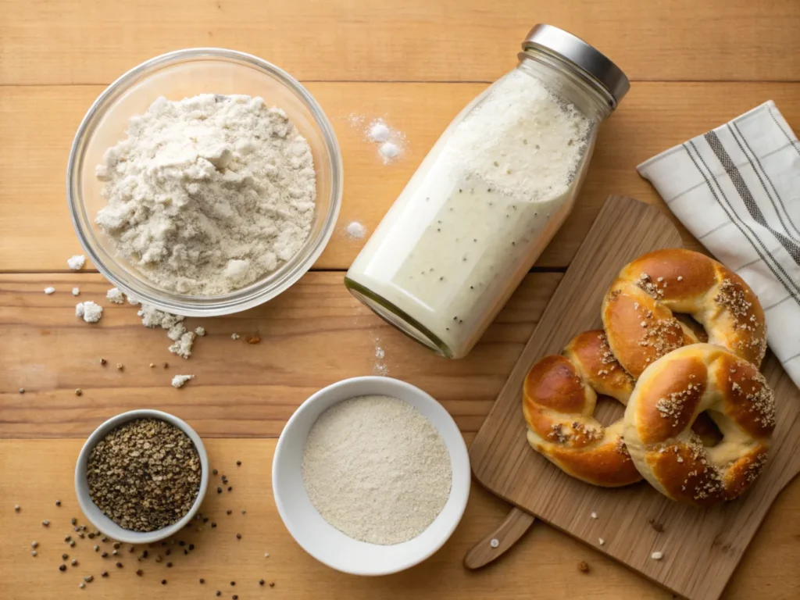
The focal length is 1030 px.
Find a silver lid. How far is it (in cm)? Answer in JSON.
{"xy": [579, 58], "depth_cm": 58.1}
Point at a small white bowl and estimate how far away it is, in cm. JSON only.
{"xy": [328, 533], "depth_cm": 63.3}
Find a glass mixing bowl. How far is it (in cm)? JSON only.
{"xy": [179, 87], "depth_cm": 64.9}
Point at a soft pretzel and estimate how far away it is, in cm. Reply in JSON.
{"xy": [680, 409], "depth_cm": 59.7}
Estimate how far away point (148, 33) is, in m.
0.66
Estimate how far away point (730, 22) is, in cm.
66.7
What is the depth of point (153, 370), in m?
0.66
